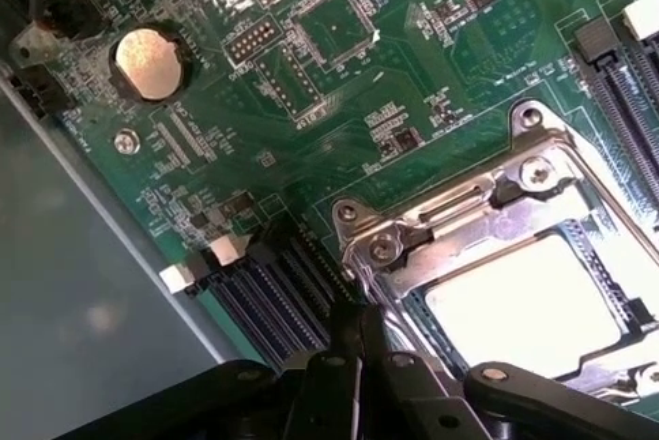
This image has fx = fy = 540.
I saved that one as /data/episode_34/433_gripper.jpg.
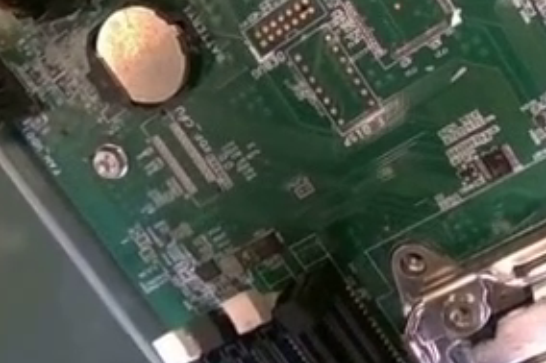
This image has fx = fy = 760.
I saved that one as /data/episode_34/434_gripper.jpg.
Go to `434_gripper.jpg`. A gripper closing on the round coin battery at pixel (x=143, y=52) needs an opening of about 2.0 cm.
